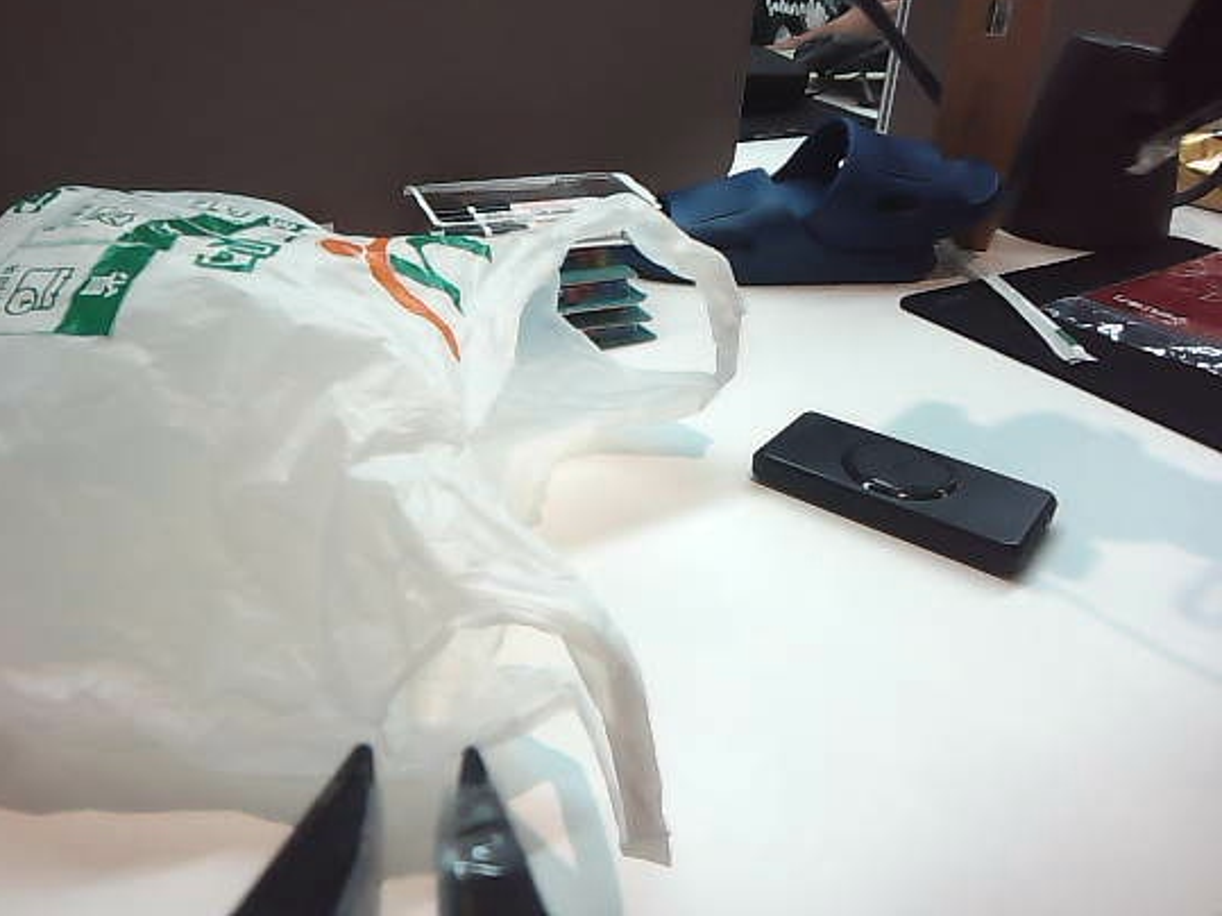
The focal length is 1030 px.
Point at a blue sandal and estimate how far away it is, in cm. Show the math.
Location: (862, 202)
Endpoints: (833, 121), (833, 282)
Size in pixels = 282 - 121 = 161 px
True size: about 13.7 cm
Distance = focal length * true size / size in pixels = 1030 * 13.7 / 161 = 87.6 cm
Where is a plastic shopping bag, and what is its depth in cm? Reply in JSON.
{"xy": [182, 479], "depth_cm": 35.1}
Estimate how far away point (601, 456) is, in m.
0.59
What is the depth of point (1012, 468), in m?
0.59
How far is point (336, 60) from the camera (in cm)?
76.9
